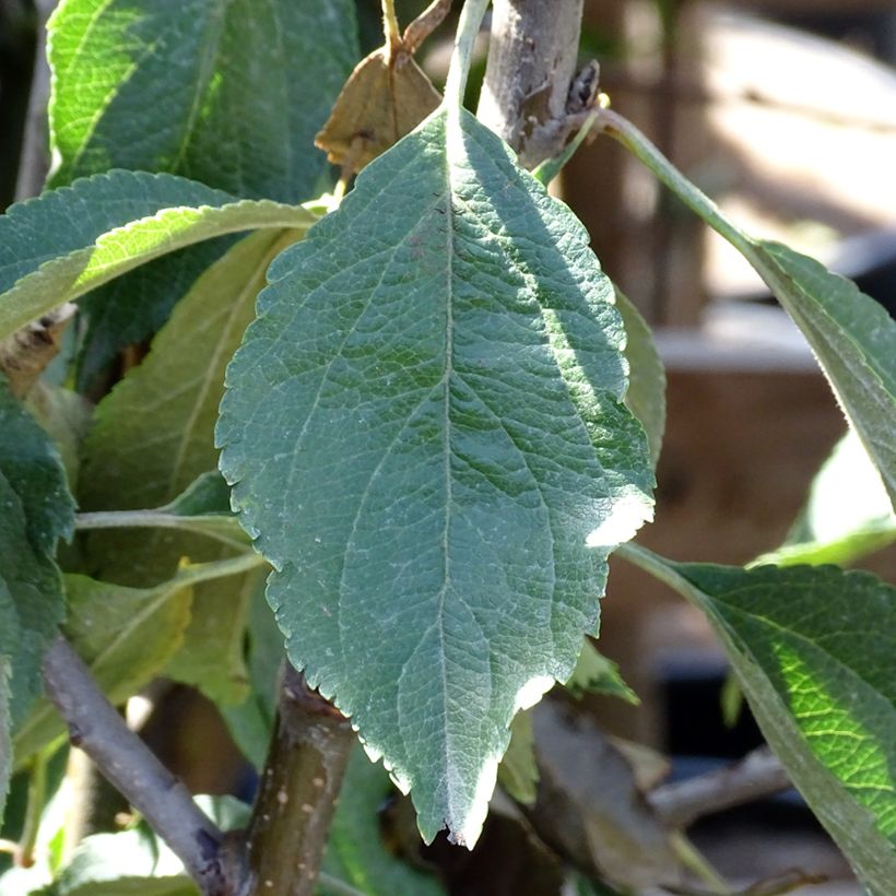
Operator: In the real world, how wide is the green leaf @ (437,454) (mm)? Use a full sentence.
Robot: In reality, the green leaf @ (437,454) is 41 mm wide.
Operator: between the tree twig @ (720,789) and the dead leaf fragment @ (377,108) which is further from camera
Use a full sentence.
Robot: Depth comparison of the tree twig @ (720,789) and the dead leaf fragment @ (377,108): the farther is the tree twig.
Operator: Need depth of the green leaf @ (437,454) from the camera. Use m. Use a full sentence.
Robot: The green leaf @ (437,454) is at a depth of 0.205 m.
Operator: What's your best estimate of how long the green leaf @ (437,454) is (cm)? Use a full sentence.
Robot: A ruler laid along the green leaf @ (437,454) would read about 7.0 cm.
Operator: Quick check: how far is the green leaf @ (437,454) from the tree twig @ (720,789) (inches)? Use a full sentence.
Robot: The Euclidean distance from the green leaf @ (437,454) to the tree twig @ (720,789) measures 5.7 in.
